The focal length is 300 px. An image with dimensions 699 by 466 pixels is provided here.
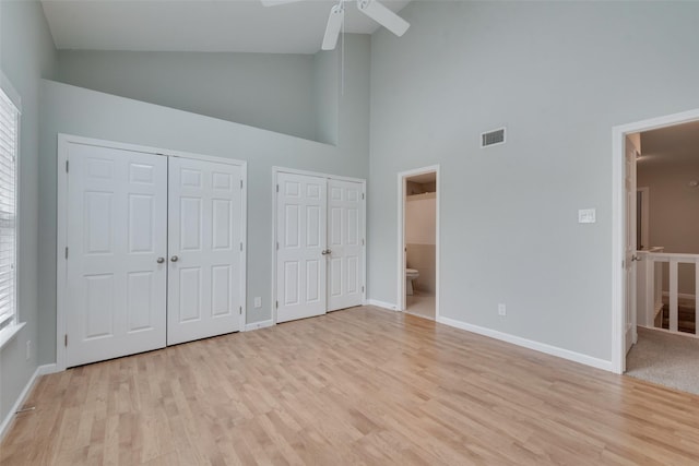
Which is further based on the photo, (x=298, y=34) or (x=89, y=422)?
(x=298, y=34)

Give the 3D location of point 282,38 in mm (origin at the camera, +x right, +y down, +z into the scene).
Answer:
(-964, -2789, 4375)

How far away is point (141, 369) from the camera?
271 centimetres

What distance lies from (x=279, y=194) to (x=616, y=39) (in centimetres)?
372

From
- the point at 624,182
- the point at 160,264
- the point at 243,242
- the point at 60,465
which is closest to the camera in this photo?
the point at 60,465

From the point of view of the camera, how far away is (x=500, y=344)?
3332 mm

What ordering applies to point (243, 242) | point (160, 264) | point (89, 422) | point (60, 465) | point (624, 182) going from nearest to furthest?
point (60, 465), point (89, 422), point (624, 182), point (160, 264), point (243, 242)

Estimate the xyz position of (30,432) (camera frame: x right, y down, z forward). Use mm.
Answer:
(-1953, 1222, 1864)

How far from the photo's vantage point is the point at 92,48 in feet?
11.3

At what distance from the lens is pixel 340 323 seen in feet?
13.4

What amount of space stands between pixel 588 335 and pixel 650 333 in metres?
1.59

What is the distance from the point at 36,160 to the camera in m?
2.51

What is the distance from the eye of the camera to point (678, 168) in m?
6.23

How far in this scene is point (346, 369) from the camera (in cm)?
271

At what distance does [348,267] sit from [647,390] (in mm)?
3460

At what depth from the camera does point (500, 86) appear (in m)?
3.44

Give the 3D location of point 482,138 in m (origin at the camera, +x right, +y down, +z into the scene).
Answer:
(1.58, -1.13, 3.63)

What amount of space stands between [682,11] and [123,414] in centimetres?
501

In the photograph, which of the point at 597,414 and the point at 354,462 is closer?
the point at 354,462

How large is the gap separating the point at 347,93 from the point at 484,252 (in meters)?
3.18

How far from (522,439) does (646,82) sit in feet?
9.55

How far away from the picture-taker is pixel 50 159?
262 centimetres

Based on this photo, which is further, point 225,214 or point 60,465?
point 225,214
